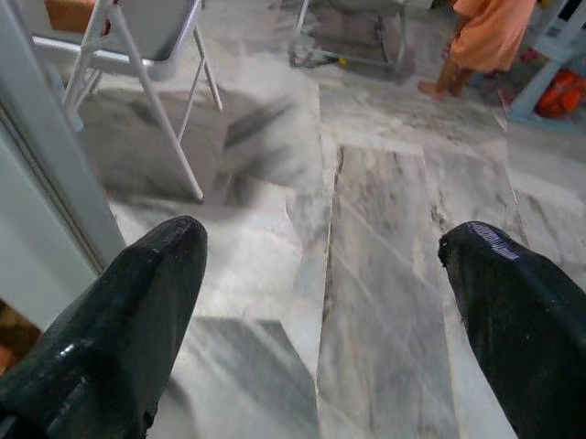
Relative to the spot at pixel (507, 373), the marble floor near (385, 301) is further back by 897 millimeters.
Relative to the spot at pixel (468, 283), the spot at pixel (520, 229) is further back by 1118 millimeters.
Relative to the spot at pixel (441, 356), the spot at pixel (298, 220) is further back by 166 millimeters.
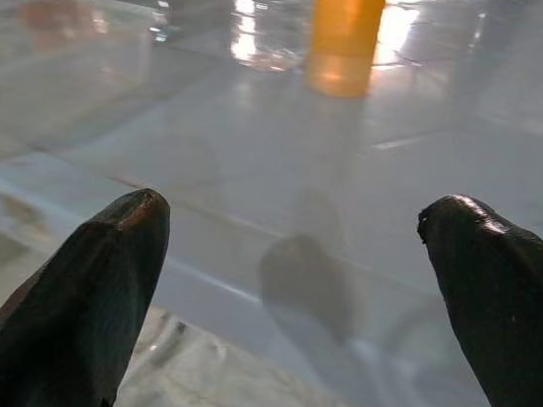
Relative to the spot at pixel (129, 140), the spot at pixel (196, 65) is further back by 97 millimeters.
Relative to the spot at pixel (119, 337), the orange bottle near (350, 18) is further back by 195 millimeters.
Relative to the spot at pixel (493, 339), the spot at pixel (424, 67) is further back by 292 millimeters.
